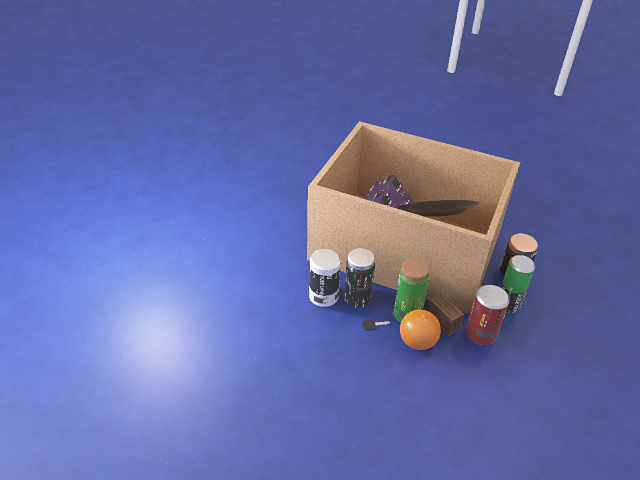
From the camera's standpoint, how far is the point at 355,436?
1107 mm

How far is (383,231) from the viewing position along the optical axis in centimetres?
128.9

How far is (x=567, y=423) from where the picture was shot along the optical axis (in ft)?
3.729

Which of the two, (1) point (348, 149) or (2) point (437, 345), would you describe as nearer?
(2) point (437, 345)

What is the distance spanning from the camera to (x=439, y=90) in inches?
82.23

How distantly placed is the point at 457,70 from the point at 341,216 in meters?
1.151

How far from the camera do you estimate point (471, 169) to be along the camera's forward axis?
4.718ft

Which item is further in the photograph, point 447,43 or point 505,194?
point 447,43

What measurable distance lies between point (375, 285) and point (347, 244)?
4.73 inches

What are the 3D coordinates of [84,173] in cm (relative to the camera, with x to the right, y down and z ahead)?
(-65.9, -18.6, 168.5)

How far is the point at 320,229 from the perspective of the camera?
4.481ft

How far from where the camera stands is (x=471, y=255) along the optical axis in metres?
1.227

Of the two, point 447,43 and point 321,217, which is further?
point 447,43

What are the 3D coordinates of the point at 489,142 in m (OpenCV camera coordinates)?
(0.521, -0.300, 1.851)

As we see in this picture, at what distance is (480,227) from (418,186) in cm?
18.9

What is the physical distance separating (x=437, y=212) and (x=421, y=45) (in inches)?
49.08

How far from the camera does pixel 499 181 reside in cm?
142.6
